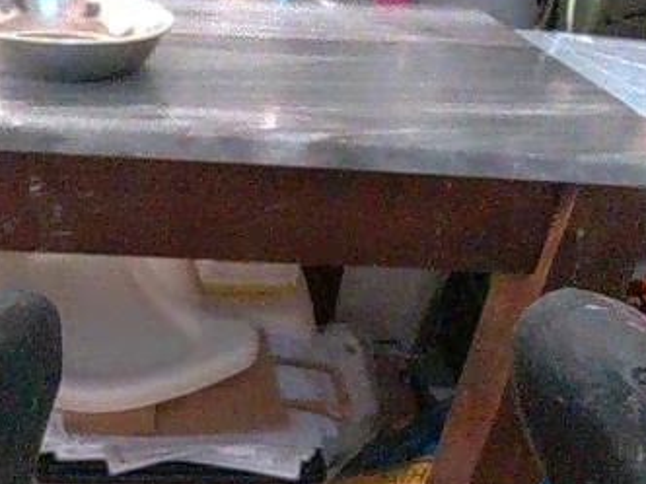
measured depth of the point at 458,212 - 19 inches
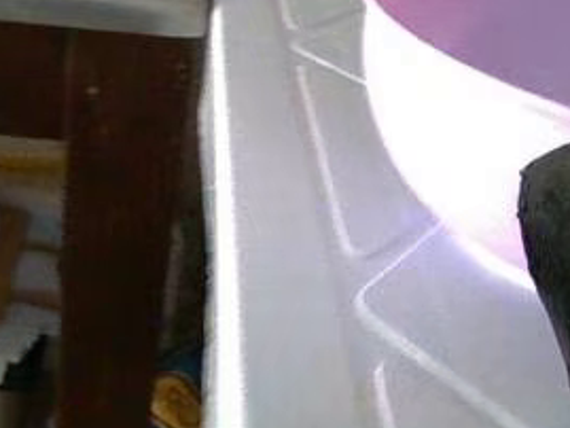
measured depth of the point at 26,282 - 34 inches
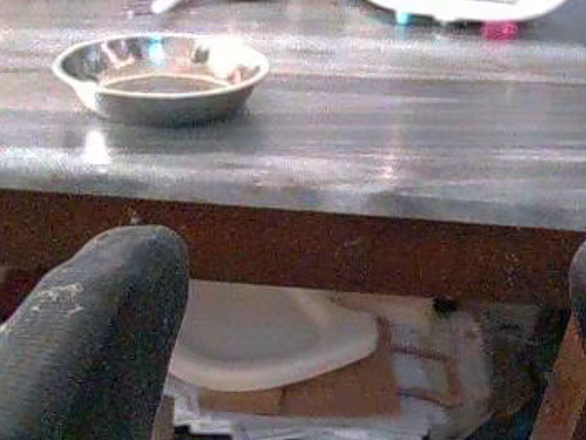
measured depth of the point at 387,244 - 16 inches
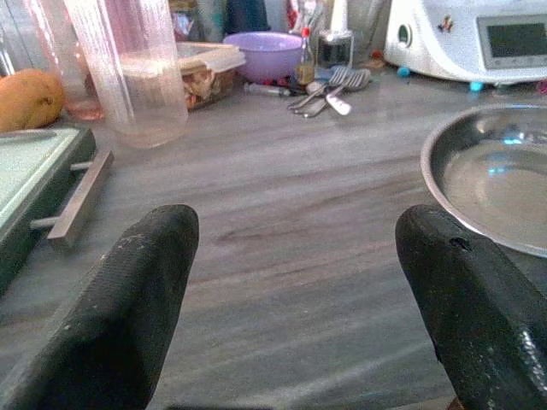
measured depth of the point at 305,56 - 21 inches
